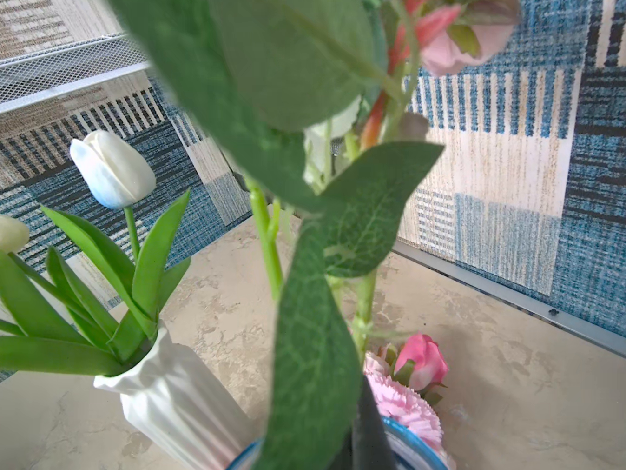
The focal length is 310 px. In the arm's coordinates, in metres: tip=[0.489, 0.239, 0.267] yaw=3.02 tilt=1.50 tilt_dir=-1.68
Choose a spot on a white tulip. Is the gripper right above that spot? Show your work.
White tulip: pixel (119, 176)
Where the gripper would land: (353, 398)
Error right in the picture ~ -0.132 m
Error up in the picture ~ 0.115 m
Picture right, in the arm's axes = (cos(yaw), sin(yaw)) = (cos(3.02), sin(3.02)) = (-0.993, 0.121)
Picture up, in the arm's axes = (-sin(yaw), cos(yaw)) = (-0.121, -0.993)
Move = error right * picture right + error up * picture up = -0.132 * (-0.993, 0.121) + 0.115 * (-0.121, -0.993) = (0.117, -0.130) m
New position = tip + move = (0.489, 0.239) + (0.117, -0.130) = (0.606, 0.109) m
Length of the move = sqrt(0.117**2 + (-0.130)**2) = 0.175 m
Lined up (within 0.02 m)? 0.175 >= 0.02, so no
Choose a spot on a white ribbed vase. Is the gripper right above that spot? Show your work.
White ribbed vase: pixel (178, 403)
Where the gripper would land: (353, 398)
Error right in the picture ~ -0.164 m
Error up in the picture ~ 0.083 m
Picture right, in the arm's axes = (cos(yaw), sin(yaw)) = (cos(3.02), sin(3.02)) = (-0.993, 0.121)
Picture up, in the arm's axes = (-sin(yaw), cos(yaw)) = (-0.121, -0.993)
Move = error right * picture right + error up * picture up = -0.164 * (-0.993, 0.121) + 0.083 * (-0.121, -0.993) = (0.153, -0.102) m
New position = tip + move = (0.489, 0.239) + (0.153, -0.102) = (0.642, 0.137) m
Length of the move = sqrt(0.153**2 + (-0.102)**2) = 0.184 m
Lined up (within 0.02 m)? 0.184 >= 0.02, so no
